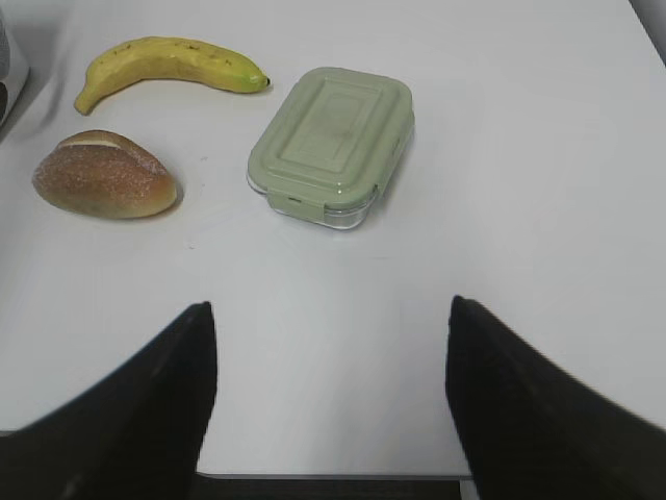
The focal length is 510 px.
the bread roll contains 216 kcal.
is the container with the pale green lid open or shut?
it's shut, with the lid on.
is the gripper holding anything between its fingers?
no, there's nothing between the gripper's fingers.
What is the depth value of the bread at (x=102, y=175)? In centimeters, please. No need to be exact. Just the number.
39
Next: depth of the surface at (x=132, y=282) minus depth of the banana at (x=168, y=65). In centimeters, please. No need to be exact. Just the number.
-12
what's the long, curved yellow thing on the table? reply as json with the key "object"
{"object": "banana"}
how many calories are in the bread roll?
the bread roll contains 216 kcal.
